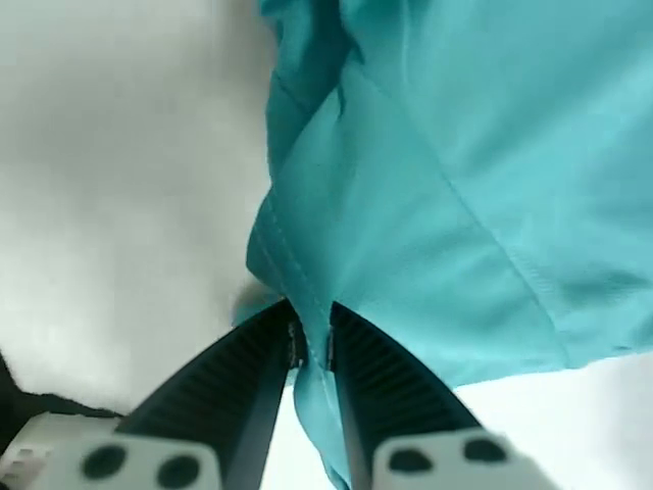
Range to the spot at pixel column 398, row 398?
Roughly 0.093 metres.
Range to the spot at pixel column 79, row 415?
Roughly 0.190 metres.
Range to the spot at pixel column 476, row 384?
Roughly 0.192 metres.
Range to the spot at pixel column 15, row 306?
Roughly 0.176 metres.
